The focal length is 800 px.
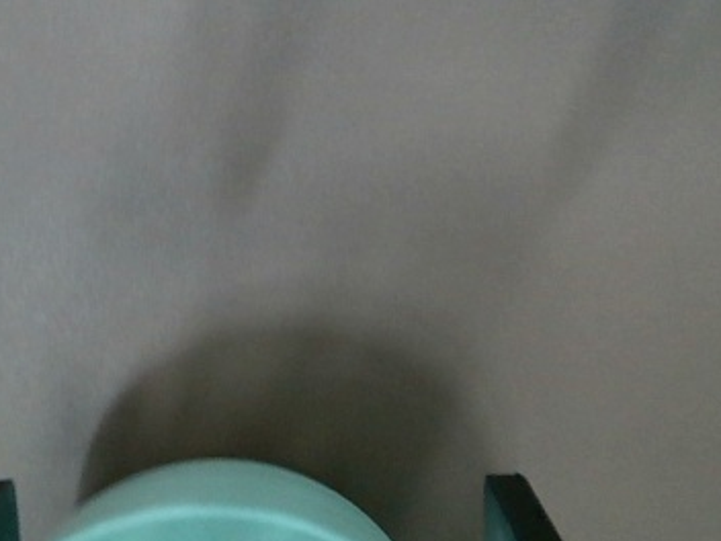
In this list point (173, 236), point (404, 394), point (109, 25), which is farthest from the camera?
point (404, 394)

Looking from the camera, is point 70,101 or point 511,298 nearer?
point 70,101

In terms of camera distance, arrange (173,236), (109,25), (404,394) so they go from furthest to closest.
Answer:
(404,394), (173,236), (109,25)

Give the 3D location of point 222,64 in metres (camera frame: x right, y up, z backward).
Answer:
(-0.038, 0.056, -0.210)

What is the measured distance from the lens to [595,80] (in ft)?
0.719

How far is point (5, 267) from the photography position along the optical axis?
8.87 inches

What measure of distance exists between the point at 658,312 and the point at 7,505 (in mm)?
186

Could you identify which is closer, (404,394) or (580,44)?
(580,44)

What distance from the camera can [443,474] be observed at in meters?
0.257

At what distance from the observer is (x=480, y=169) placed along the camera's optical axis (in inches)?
8.88

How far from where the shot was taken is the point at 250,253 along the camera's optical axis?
0.229m

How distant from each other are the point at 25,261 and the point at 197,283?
0.165 feet

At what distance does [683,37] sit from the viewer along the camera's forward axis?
0.217 metres

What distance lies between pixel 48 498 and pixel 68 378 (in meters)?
0.043

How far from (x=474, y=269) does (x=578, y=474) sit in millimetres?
78

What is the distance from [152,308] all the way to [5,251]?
4.6 centimetres

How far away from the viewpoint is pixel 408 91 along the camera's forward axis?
0.711 ft

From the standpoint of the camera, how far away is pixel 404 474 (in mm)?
256

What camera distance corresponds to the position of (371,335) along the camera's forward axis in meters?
0.240

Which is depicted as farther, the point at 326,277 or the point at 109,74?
the point at 326,277

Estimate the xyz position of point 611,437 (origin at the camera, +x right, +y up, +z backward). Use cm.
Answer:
(7.8, -5.1, -25.8)

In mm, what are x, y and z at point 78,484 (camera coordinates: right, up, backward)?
(-89, -67, -250)

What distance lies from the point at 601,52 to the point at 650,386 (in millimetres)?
104
